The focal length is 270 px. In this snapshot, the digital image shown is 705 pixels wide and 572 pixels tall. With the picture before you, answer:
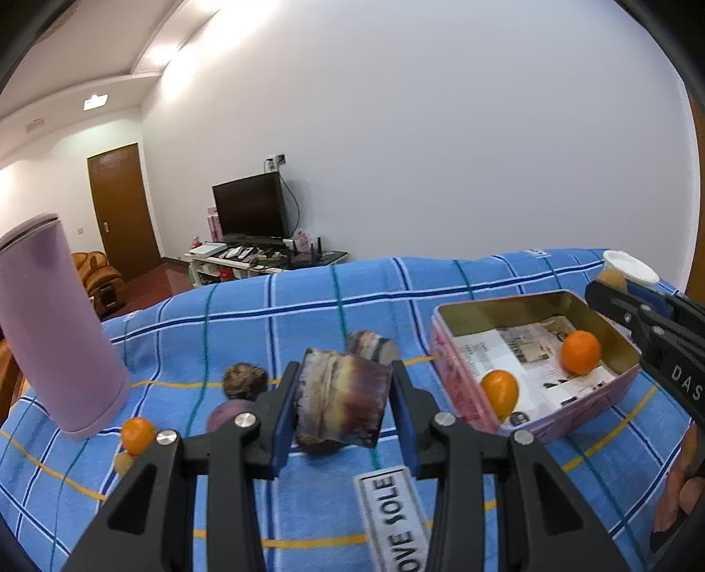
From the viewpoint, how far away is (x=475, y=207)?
1097mm

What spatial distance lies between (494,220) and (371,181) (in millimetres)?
664

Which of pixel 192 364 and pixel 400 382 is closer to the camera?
pixel 400 382

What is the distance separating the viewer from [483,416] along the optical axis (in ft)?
0.487

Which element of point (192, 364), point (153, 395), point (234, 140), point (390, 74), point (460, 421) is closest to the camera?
point (460, 421)

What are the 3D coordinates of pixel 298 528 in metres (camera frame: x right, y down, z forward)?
(-0.029, 0.144, 0.123)

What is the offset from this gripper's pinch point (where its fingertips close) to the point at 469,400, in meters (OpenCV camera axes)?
(0.091, 0.037, 0.041)

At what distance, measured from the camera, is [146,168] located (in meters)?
2.876

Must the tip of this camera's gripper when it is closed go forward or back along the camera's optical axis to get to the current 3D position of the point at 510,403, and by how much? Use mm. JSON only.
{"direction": "forward", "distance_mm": 36}

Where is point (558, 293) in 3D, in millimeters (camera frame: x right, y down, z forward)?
(266, -10, 259)

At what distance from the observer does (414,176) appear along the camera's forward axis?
119.6 cm

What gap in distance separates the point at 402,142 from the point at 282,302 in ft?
3.947

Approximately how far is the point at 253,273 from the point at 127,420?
1.491 metres

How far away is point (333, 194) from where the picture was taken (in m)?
1.492

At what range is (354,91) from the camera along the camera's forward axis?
1113 mm

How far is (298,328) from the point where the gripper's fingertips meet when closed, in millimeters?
163

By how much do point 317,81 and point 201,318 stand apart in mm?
1570

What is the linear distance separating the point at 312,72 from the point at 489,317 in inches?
65.65

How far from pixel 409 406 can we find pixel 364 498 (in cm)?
10.9

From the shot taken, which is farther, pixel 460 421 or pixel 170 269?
pixel 170 269

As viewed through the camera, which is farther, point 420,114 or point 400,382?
point 420,114

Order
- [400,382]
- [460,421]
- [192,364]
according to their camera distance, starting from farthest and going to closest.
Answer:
[192,364], [400,382], [460,421]

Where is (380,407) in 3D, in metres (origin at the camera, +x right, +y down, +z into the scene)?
(0.012, 0.038, 0.089)

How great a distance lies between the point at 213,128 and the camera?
5.859 feet

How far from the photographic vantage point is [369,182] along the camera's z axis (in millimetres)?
1341

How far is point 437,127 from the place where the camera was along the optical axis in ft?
3.316

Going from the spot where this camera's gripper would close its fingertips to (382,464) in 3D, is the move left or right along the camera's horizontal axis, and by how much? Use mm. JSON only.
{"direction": "right", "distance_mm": 27}
